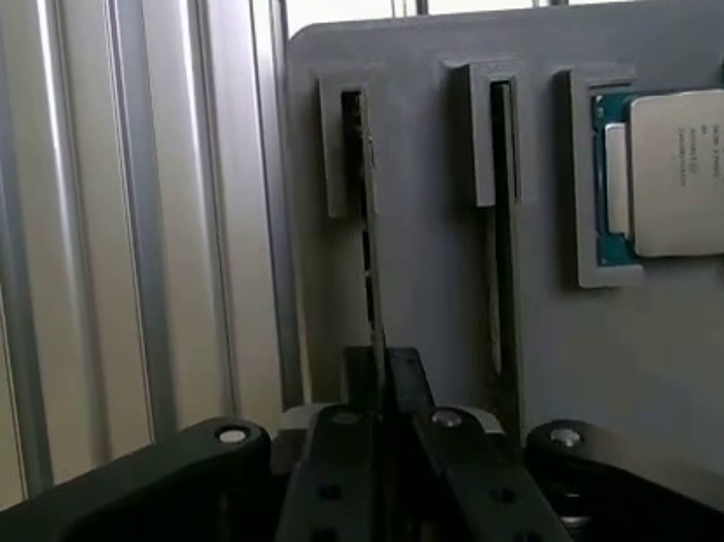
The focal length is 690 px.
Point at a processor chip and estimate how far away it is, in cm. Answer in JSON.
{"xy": [702, 150], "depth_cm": 17.0}
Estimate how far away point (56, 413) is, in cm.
19.8
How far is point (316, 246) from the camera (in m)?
0.189
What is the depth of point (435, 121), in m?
0.185
